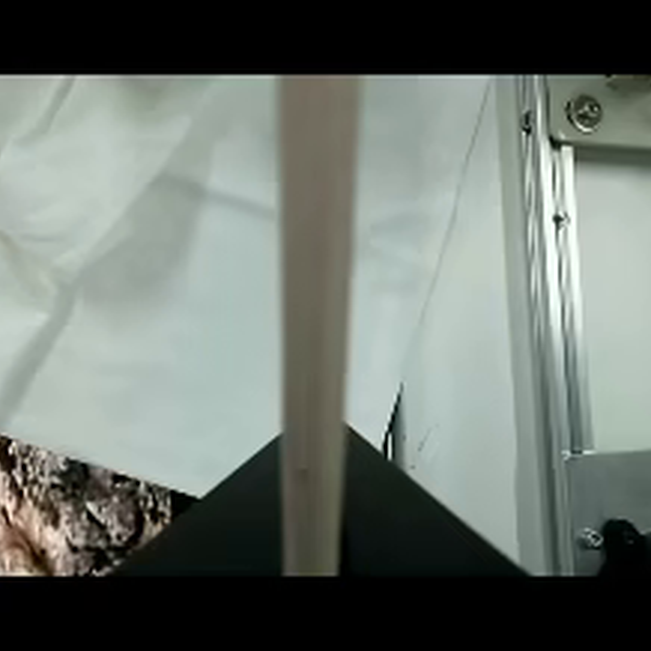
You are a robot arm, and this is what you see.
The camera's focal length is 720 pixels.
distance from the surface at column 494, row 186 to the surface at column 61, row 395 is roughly 22.9 cm
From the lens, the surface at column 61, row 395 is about 29.0 cm away.
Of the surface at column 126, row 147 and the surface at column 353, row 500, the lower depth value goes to the surface at column 353, row 500.
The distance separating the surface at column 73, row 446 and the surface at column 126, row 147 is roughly 12.9 cm.
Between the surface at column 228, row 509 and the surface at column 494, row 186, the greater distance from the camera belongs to the surface at column 494, row 186.
